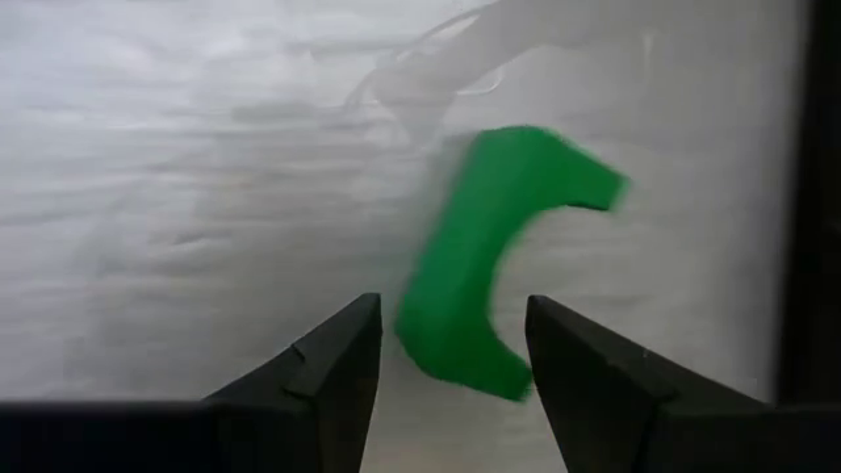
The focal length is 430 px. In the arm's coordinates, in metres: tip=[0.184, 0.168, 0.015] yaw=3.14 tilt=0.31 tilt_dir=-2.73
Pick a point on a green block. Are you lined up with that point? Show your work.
Green block: pixel (489, 258)
Spot straight below the gripper: (460, 309)
Gap right in the picture ≈ 0.005 m
Gap up in the picture ≈ 0.014 m
Picture right, in the arm's axes = (cos(yaw), sin(yaw)) = (cos(3.14), sin(3.14)) = (-1.000, 0.002)
Picture up, in the arm's axes = (-sin(yaw), cos(yaw)) = (-0.002, -1.000)
Move = gap right × picture right + gap up × picture up = 0.005 × (-1.000, 0.002) + 0.014 × (-0.002, -1.000) = (-0.005, -0.014) m
New position = tip + move = (0.184, 0.168) + (-0.005, -0.014) = (0.179, 0.154) m
Distance to move = √((-0.005)² + (-0.014)²) = 0.015 m
Lined up (within 0.02 m)? 0.015 < 0.02, so yes
